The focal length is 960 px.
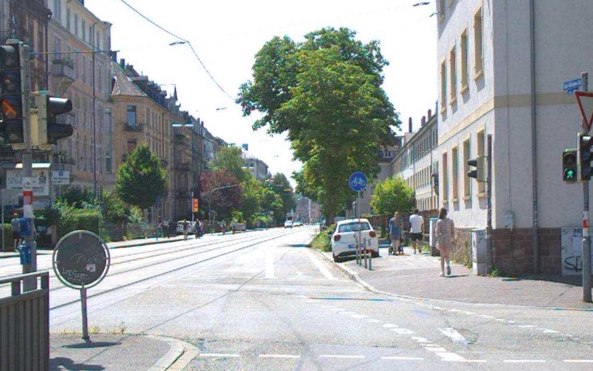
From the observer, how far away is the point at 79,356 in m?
10.6

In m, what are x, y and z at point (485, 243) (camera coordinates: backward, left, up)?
(-23.59, -4.67, -1.36)

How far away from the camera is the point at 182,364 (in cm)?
1042

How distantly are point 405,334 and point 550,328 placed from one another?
218 centimetres

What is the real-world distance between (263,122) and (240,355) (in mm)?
54146

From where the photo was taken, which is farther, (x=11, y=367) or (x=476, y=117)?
(x=476, y=117)

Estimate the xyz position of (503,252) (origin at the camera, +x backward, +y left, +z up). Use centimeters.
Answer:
(-2297, -499, -153)

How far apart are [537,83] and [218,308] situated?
1032 centimetres

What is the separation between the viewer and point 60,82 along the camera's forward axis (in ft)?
255

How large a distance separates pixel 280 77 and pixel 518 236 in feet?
130

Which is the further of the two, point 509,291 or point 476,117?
point 476,117

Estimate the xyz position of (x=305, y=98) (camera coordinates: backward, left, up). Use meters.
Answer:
(-52.48, -0.49, 4.48)

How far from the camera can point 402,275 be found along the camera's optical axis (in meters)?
25.8

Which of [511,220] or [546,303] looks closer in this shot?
[546,303]

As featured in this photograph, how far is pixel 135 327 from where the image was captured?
13.5m

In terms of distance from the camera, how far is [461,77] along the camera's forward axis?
28716 mm

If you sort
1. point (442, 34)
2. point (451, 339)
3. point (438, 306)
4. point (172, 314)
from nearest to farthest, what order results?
1. point (451, 339)
2. point (172, 314)
3. point (438, 306)
4. point (442, 34)

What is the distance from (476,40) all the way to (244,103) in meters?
36.3

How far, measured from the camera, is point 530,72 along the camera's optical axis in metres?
22.9

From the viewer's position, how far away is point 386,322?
14.3 m

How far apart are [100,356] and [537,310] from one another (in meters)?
8.77

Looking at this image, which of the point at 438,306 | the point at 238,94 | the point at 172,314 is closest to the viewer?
the point at 172,314

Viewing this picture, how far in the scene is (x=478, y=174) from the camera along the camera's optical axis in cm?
2323
